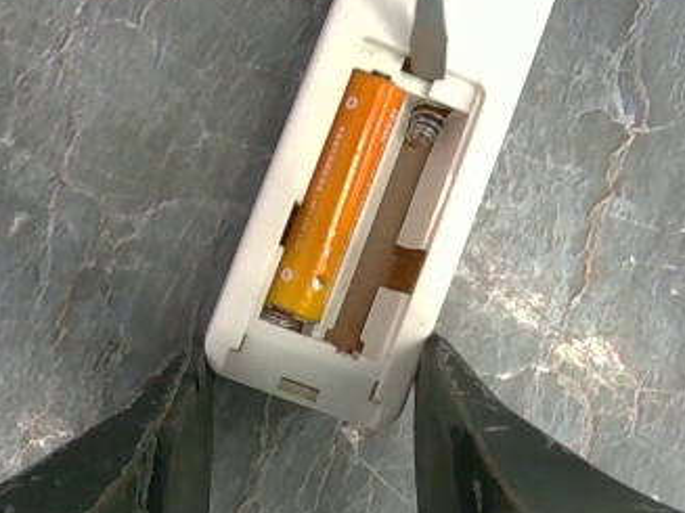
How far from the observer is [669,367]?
0.560ft

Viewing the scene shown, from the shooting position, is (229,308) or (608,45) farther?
(608,45)

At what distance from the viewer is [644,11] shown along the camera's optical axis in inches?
6.62

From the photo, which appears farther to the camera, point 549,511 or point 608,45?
point 608,45

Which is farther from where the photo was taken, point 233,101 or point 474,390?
point 233,101

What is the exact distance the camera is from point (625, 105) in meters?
0.17

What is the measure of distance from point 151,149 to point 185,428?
0.06 metres

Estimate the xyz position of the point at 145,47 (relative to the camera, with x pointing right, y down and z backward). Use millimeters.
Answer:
(-36, -38, -149)

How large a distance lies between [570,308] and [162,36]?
9.5 centimetres

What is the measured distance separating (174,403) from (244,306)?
28 mm

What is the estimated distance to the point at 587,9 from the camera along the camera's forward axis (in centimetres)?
16.6

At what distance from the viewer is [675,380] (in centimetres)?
17.1

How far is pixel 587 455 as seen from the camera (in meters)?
0.17

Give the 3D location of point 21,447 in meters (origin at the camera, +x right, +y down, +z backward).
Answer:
(-0.058, 0.034, -0.146)

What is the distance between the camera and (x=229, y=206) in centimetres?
15.3

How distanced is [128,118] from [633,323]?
108 millimetres

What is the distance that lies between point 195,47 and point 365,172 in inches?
1.63

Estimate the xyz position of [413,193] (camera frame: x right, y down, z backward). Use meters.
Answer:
(0.012, -0.011, -0.145)

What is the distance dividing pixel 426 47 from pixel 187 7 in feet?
0.15

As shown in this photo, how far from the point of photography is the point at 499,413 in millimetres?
108

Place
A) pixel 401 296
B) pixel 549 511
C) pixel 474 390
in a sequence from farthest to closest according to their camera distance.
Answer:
pixel 401 296, pixel 474 390, pixel 549 511

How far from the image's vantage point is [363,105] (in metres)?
0.14

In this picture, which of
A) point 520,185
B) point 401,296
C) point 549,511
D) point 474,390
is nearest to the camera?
point 549,511
